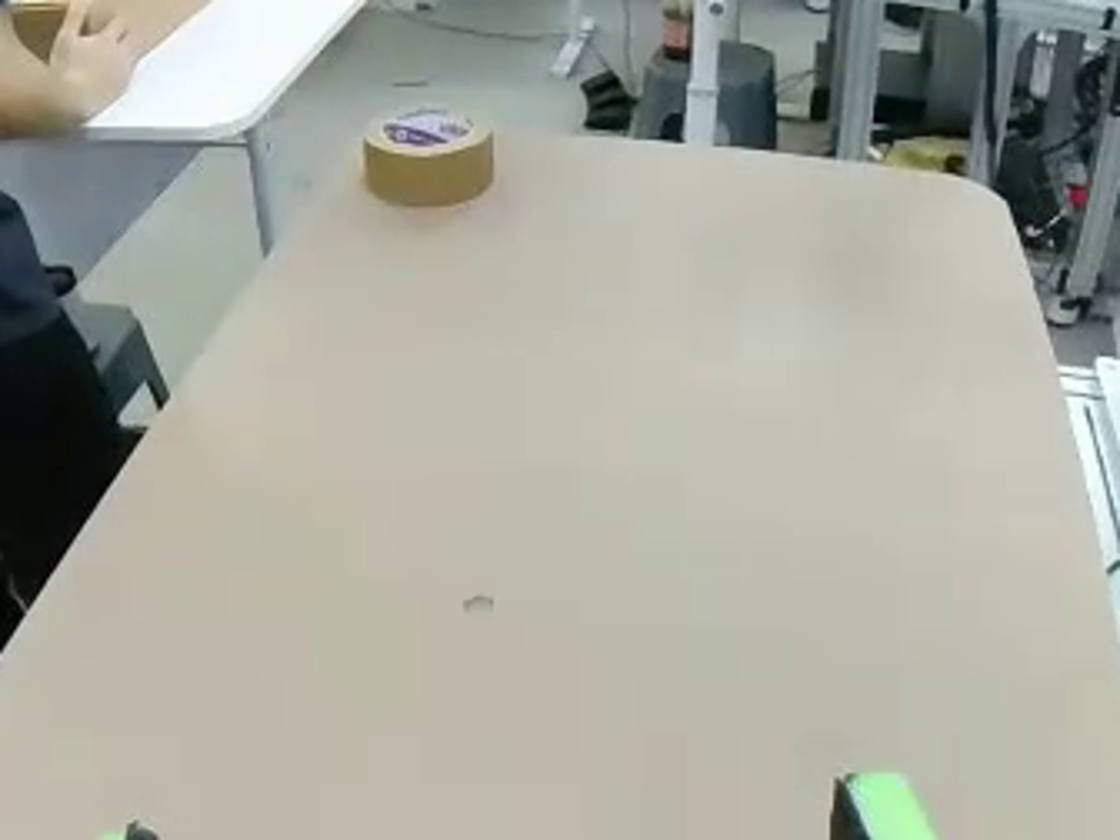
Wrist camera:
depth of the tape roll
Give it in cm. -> 93.8 cm.
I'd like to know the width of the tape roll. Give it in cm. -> 10.4 cm.
